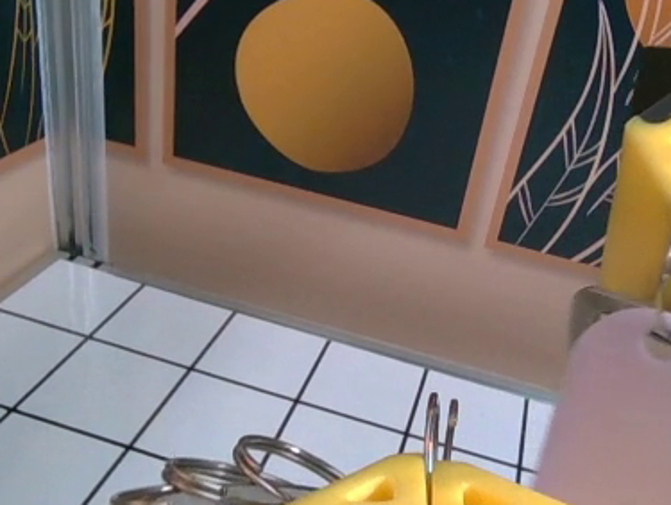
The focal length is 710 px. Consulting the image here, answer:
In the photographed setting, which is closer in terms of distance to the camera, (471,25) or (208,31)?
(471,25)

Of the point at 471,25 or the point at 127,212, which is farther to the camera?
the point at 127,212

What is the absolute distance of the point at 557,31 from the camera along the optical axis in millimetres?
592

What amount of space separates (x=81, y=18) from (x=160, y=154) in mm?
151

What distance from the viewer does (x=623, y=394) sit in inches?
3.47

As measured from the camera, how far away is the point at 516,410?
0.654 m

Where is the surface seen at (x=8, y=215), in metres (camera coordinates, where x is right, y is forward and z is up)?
(-0.320, 0.733, 0.037)

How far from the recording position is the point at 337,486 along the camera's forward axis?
0.083 meters

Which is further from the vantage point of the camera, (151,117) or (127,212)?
(127,212)

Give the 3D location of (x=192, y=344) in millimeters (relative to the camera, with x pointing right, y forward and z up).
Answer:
(-131, 678, -85)

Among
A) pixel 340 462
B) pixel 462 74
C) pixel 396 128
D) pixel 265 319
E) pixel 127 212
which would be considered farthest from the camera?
pixel 127 212

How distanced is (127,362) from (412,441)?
26.0 centimetres

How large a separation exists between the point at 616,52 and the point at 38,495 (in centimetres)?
56.8

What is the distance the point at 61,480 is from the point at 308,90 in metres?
0.394

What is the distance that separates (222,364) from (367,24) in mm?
336

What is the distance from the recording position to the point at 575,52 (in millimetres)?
595

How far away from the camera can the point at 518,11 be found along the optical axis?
0.594 metres

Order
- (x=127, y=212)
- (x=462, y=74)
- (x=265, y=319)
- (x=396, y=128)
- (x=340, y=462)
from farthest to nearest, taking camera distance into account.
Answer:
(x=127, y=212)
(x=265, y=319)
(x=396, y=128)
(x=462, y=74)
(x=340, y=462)

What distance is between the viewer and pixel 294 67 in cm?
68.1

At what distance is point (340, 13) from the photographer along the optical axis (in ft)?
2.106

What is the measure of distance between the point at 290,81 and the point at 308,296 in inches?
9.48

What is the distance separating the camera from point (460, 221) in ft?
2.307

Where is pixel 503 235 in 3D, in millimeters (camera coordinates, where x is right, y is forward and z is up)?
(169, 696, 17)
